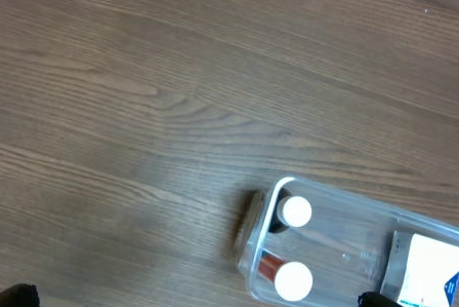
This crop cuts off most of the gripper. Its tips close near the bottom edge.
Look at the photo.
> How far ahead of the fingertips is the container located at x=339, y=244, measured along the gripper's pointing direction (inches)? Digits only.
12
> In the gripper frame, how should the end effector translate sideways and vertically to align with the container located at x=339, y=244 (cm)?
right 19 / down 20
